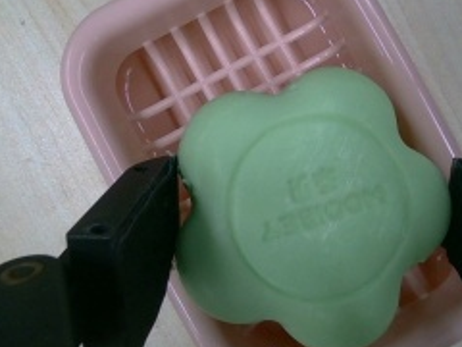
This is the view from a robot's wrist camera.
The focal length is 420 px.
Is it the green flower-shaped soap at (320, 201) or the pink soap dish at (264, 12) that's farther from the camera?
The pink soap dish
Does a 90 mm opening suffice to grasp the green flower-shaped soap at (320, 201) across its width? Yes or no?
Yes
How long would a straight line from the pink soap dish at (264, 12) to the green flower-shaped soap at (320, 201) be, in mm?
About 68 mm
